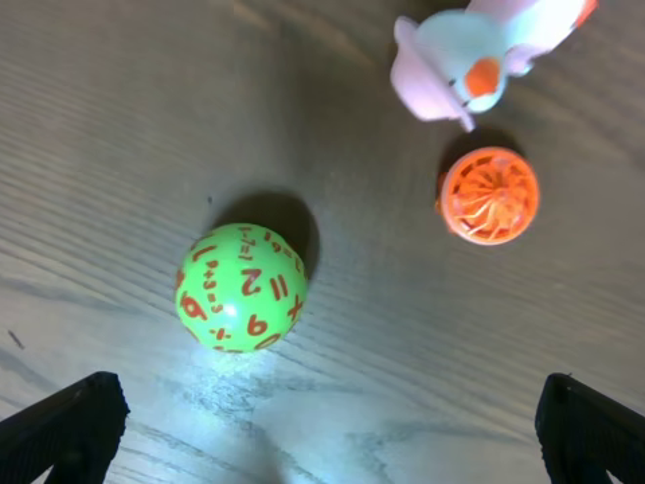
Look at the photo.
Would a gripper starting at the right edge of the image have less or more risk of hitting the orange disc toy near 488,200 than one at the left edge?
More
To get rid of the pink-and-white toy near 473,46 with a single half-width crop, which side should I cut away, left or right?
Right
